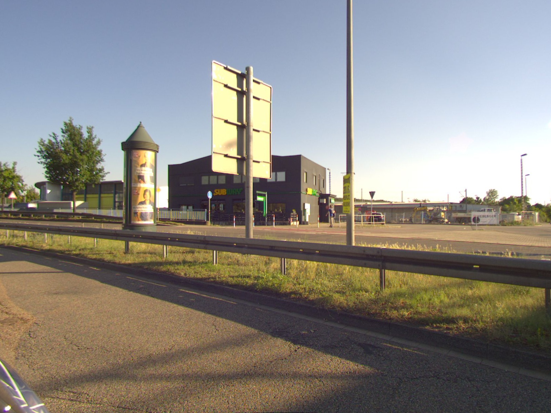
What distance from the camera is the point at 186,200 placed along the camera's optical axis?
140 feet

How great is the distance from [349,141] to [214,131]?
3743 millimetres

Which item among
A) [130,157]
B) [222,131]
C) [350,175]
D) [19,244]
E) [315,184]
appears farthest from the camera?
[315,184]

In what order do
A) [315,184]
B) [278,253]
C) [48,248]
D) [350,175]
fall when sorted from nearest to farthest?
[278,253] < [350,175] < [48,248] < [315,184]

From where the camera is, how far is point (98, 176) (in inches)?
1416

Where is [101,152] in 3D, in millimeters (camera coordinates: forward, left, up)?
(36442, 18335, 5551)

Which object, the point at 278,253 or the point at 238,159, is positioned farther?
the point at 238,159

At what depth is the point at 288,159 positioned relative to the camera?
122ft

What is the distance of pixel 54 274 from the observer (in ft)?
26.6

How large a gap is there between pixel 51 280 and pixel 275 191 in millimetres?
31091

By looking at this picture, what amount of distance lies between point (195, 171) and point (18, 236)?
2562cm

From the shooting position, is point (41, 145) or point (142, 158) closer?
point (142, 158)

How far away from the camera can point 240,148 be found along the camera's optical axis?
10.3 meters

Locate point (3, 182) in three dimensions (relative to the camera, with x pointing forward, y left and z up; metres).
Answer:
(40.69, 31.72, 2.73)

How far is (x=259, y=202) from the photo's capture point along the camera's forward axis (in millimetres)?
38820

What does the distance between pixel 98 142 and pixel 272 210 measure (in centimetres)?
2044

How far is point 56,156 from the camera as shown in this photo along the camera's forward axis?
3400 cm

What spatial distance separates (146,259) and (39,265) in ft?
10.3

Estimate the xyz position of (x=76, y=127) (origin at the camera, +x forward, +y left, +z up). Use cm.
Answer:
(3505, 2009, 777)

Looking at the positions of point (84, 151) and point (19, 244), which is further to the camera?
point (84, 151)

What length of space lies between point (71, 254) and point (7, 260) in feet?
6.66

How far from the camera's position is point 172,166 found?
43714 millimetres

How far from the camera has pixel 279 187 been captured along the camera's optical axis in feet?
124
